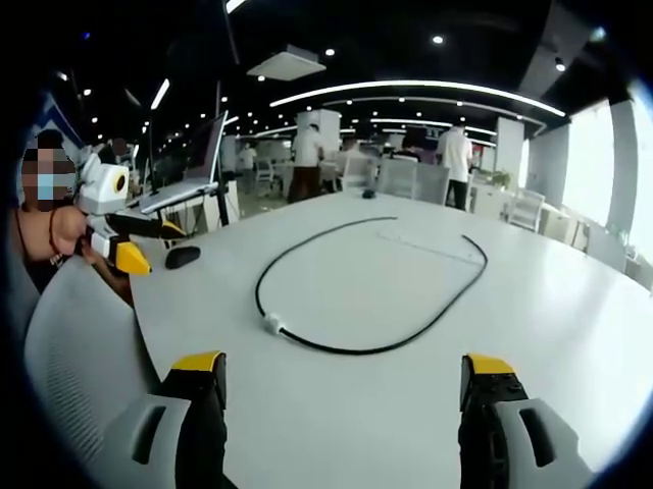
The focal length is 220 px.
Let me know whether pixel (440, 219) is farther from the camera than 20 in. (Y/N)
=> Y.
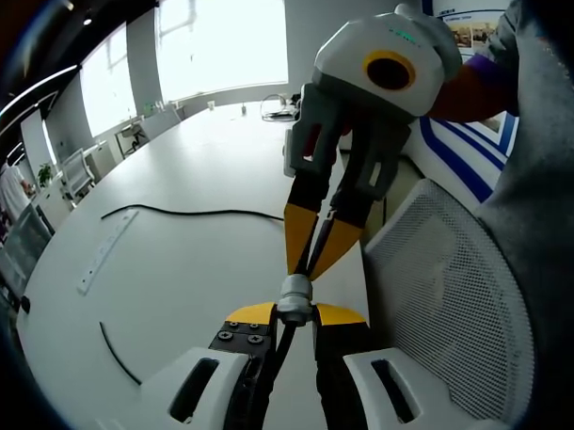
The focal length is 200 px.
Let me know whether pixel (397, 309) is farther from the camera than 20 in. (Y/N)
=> N.
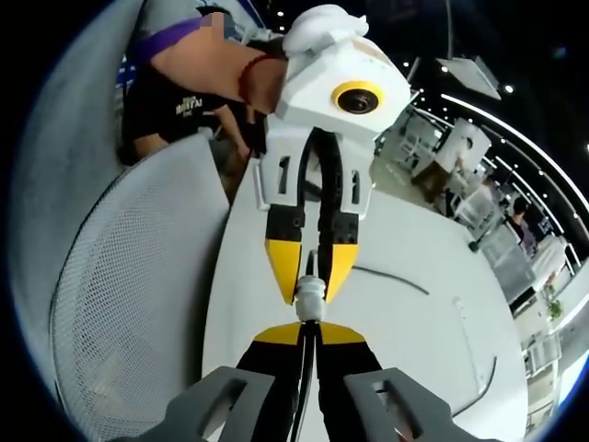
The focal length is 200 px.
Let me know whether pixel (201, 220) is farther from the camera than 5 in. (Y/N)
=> Y.
